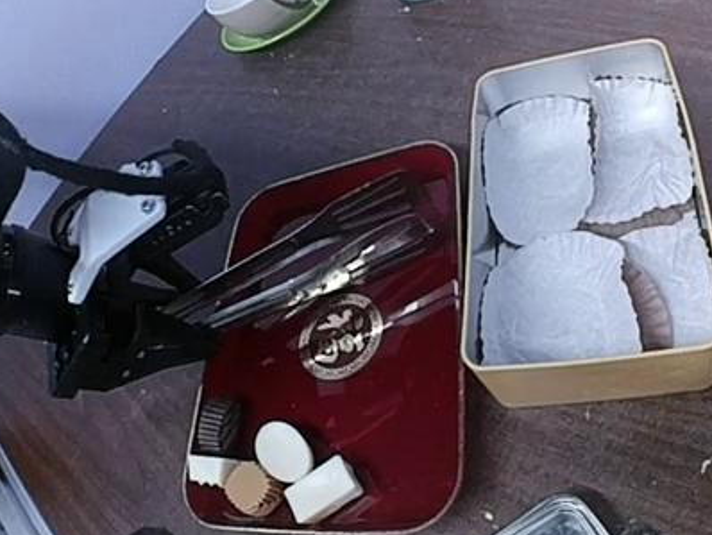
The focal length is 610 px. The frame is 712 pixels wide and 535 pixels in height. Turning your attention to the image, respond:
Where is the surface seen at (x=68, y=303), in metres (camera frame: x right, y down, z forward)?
(-0.149, 0.020, 0.291)

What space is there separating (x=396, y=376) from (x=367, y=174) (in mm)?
147

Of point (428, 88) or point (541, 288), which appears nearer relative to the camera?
point (541, 288)

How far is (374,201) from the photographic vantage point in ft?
1.16

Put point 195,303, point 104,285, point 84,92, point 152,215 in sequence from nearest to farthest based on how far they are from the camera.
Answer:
1. point 152,215
2. point 104,285
3. point 195,303
4. point 84,92

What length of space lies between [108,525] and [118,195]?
231 mm

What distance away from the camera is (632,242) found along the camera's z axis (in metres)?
0.29

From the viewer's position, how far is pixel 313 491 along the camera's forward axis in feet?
0.95

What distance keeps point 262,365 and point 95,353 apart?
112 mm

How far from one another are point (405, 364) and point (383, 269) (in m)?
0.06

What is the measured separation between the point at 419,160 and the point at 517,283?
117 millimetres

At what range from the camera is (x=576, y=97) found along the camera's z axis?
339 millimetres

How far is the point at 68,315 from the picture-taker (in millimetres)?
293

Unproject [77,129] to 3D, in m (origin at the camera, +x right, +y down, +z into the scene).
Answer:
(-0.359, -0.173, 0.712)

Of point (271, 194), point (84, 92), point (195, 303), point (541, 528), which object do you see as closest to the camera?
point (541, 528)

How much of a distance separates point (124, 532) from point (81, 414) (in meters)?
0.12

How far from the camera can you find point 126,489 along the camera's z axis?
37.5 cm

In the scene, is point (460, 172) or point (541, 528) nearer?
point (541, 528)

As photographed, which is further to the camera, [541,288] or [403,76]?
[403,76]

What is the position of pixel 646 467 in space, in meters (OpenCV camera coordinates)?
(0.128, 0.090, 0.239)

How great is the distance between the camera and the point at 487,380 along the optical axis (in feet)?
0.86

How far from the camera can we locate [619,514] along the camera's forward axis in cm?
23.4

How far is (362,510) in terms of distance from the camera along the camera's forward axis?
0.29 m
